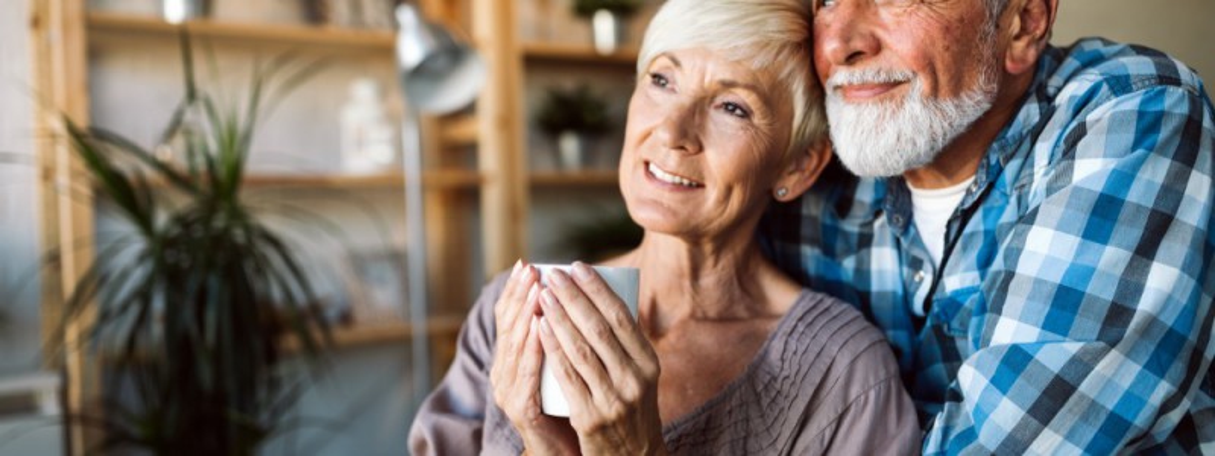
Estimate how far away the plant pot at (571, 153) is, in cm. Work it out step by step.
Endpoints: (571, 130), (571, 170)
True size ≈ 15.8 cm
Size in the image = 170 − 130 = 40 px
Focal length ≈ 950 px
Depth = focal length × true size ÷ size in the image = 950 × 15.8 ÷ 40 = 375.2 cm
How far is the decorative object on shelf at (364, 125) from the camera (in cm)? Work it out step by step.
Endpoints: (366, 77), (370, 173)
True size ≈ 32.8 cm
Size in the image = √((370 − 366)² + (173 − 77)²) = 96 px
Depth = focal length × true size ÷ size in the image = 950 × 32.8 ÷ 96 = 324.6 cm
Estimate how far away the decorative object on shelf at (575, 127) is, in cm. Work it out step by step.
Endpoints: (577, 85), (577, 170)
True size ≈ 32.6 cm
Size in the image = 170 − 85 = 85 px
Depth = focal length × true size ÷ size in the image = 950 × 32.6 ÷ 85 = 364.4 cm
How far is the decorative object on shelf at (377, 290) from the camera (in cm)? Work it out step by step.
Endpoints: (377, 250), (377, 321)
True size ≈ 25.6 cm
Size in the image = 321 − 250 = 71 px
Depth = focal length × true size ÷ size in the image = 950 × 25.6 ÷ 71 = 342.5 cm
